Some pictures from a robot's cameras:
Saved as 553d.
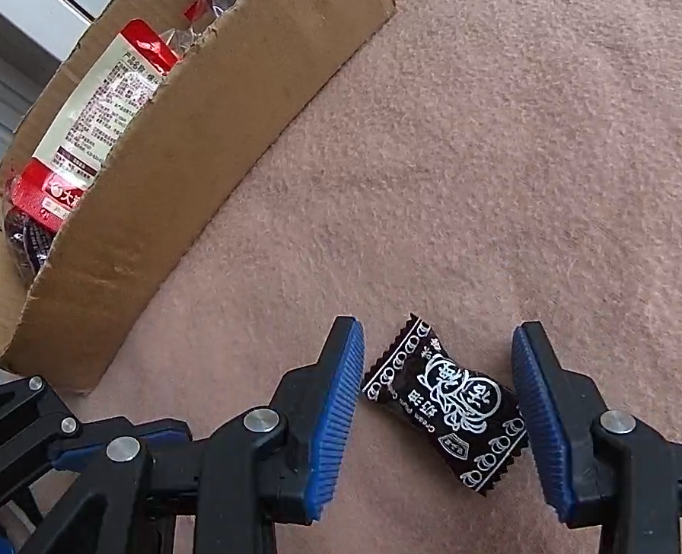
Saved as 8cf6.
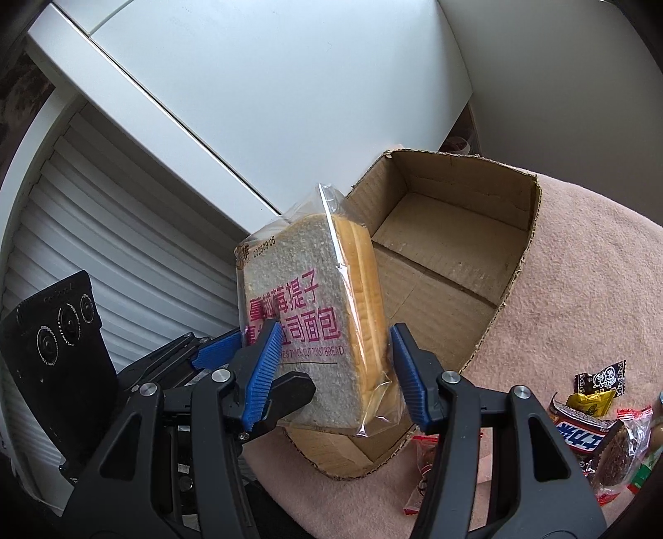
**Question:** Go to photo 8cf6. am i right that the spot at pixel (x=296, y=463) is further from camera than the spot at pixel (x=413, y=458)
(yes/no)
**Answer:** yes

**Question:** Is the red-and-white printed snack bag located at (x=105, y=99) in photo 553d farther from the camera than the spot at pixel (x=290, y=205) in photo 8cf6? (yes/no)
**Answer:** no

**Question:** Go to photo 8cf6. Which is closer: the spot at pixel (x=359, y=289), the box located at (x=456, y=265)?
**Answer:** the spot at pixel (x=359, y=289)

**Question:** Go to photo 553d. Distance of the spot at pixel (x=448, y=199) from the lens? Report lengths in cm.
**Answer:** 14.4 centimeters

